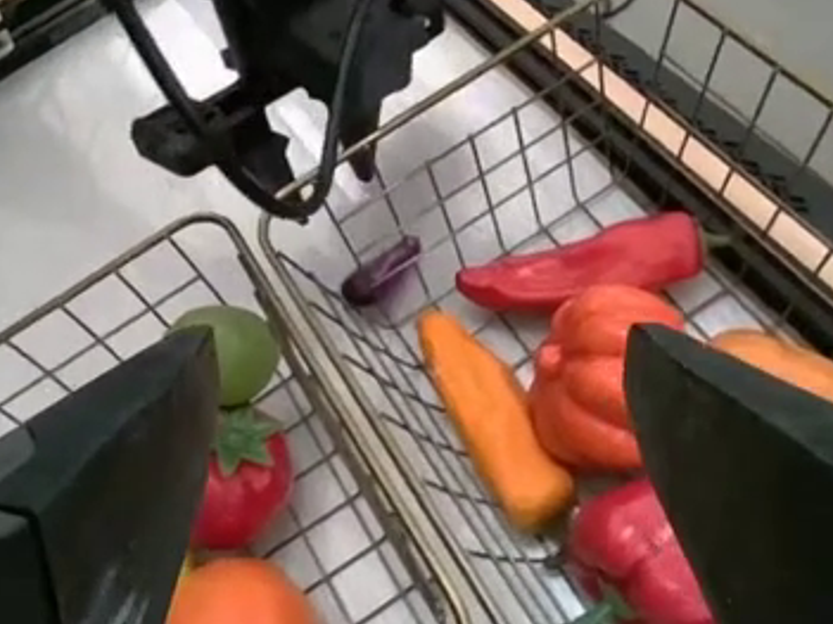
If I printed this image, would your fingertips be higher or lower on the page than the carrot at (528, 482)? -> higher
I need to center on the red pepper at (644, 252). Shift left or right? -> right
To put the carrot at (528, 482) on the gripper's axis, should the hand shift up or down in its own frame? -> down
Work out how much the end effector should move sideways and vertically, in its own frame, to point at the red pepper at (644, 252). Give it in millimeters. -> right 132 millimeters; down 89 millimeters
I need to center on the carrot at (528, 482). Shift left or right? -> right
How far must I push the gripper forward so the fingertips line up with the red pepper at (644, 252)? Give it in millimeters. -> about 259 millimeters
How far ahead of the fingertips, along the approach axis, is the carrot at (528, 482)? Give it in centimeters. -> about 19.1 centimeters
